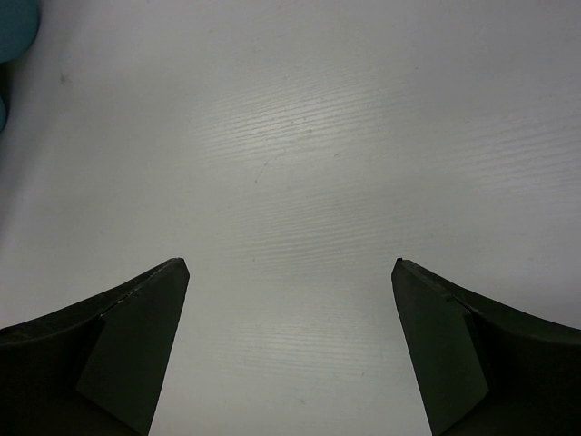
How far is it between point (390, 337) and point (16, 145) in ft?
1.593

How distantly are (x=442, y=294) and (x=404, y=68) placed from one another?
20.2 cm

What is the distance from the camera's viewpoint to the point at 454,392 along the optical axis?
0.299 ft

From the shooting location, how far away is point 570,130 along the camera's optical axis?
0.707ft

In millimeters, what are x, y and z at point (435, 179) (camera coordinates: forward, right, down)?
(249, 103, -26)

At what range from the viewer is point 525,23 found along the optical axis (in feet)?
0.724

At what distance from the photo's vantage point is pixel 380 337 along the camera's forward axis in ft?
0.898

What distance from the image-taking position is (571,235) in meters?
0.219

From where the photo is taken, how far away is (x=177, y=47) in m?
0.330

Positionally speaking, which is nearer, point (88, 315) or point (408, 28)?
point (88, 315)

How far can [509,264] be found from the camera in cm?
23.4

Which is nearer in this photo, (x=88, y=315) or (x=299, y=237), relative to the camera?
(x=88, y=315)

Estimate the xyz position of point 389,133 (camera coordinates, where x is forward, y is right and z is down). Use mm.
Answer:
(259, 75, -60)

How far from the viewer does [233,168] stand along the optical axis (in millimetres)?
316

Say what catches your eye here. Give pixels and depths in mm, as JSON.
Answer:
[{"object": "tray", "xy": [14, 23], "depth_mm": 377}]

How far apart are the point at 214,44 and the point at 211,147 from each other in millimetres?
90

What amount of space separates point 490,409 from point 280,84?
267 millimetres

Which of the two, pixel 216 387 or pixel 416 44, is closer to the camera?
pixel 416 44
